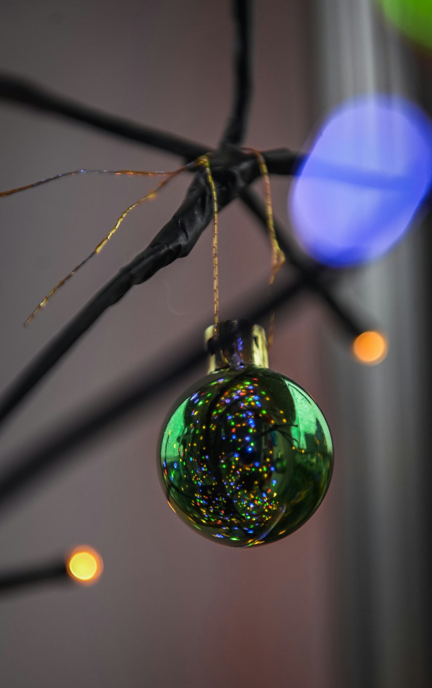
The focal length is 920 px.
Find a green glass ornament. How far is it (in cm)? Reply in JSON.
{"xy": [244, 446], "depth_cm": 15.1}
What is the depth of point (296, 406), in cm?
15.7
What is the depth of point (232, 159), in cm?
17.0
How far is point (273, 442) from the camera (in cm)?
15.2
